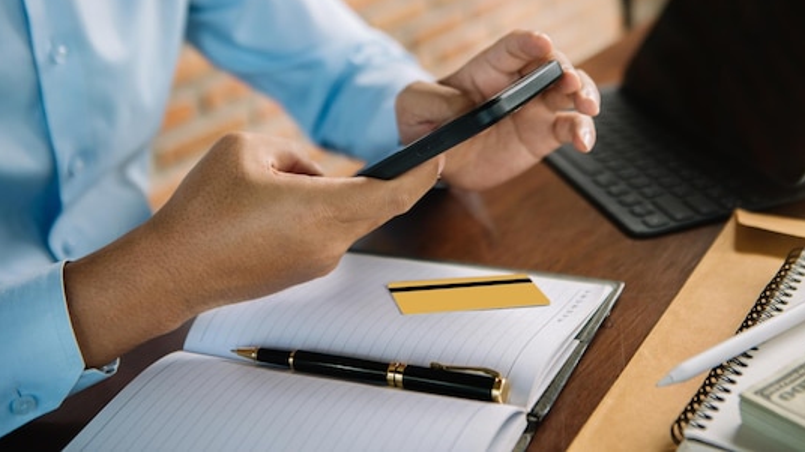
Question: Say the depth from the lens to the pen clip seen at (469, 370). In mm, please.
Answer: Estimated at 752mm.

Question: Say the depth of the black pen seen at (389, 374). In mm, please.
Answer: Estimated at 757mm.

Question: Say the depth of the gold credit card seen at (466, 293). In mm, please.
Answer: Estimated at 824mm.

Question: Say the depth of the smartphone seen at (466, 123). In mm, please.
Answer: Estimated at 757mm.

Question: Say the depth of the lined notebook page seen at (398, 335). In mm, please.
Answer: Estimated at 786mm.

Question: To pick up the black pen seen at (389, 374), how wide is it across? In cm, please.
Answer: The black pen seen at (389, 374): about 1.1cm.

